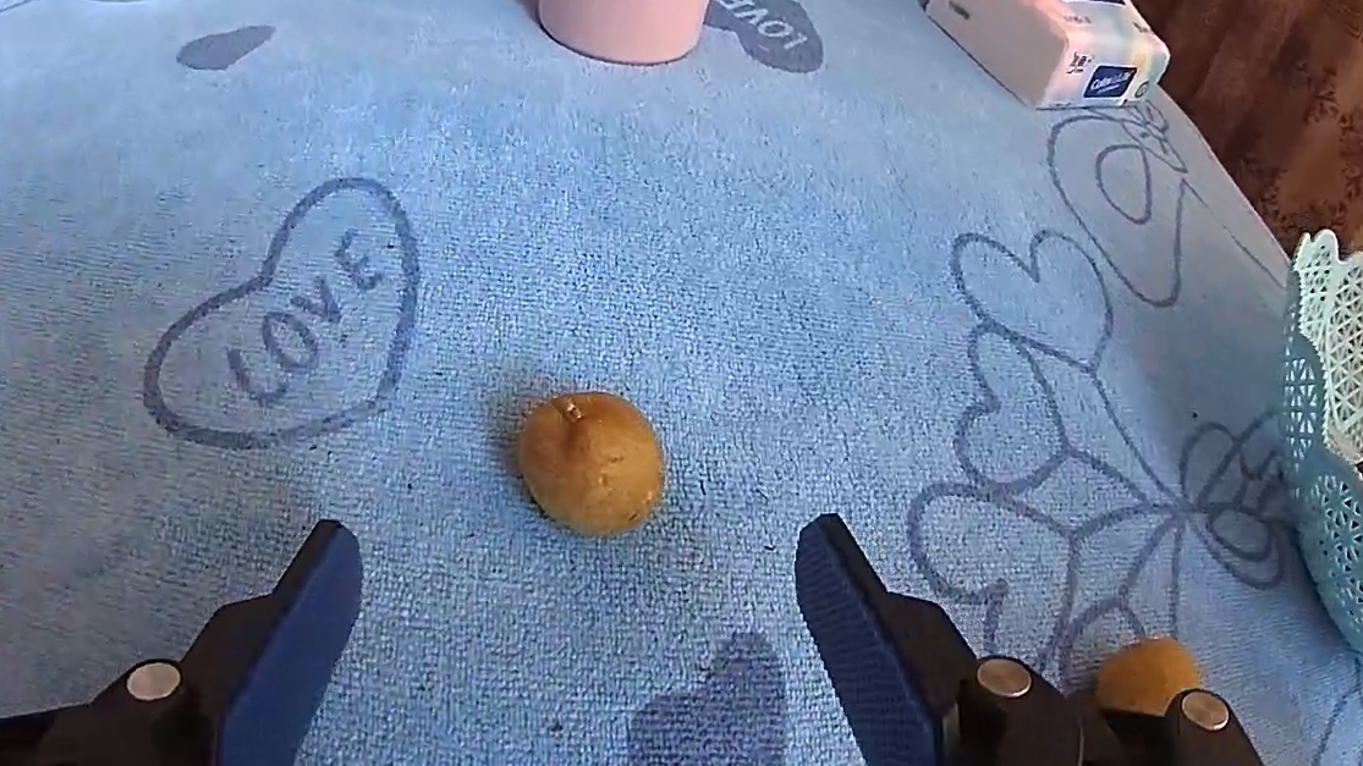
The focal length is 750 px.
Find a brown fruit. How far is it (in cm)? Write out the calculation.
Position in the image: (588, 453)
Endpoints: (518, 464), (663, 464)
Span in the image = 663 - 518 = 145 px
True span ≈ 2.6 cm
Distance = focal length * true span / span in the image = 750 * 2.6 / 145 = 13.4 cm
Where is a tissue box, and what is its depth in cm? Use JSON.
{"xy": [1058, 45], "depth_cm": 27.9}
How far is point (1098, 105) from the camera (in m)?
0.318
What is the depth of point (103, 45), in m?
0.217
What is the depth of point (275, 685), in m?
0.076
